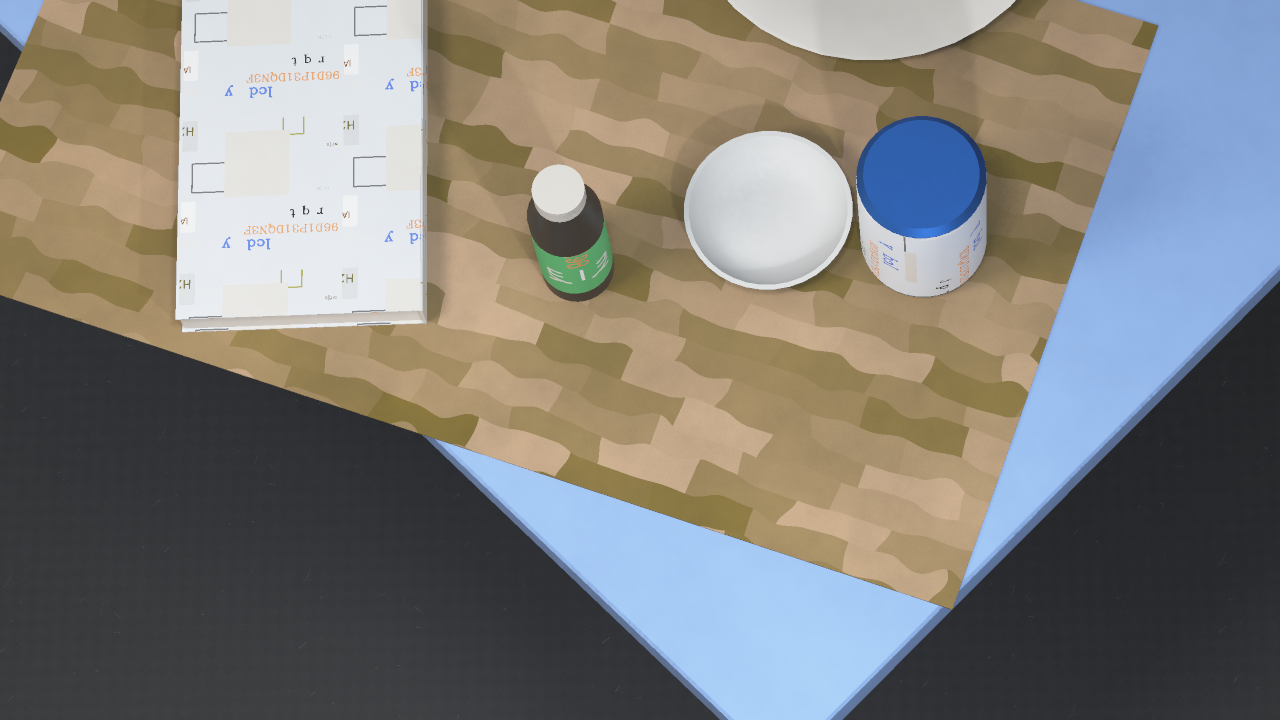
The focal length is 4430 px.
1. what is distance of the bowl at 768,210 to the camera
Around 2.62 m.
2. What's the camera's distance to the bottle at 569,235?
Approximately 2.52 m.
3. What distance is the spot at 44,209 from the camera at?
Roughly 2.66 m.
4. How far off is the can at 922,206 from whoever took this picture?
Roughly 2.50 m from the viewpoint.
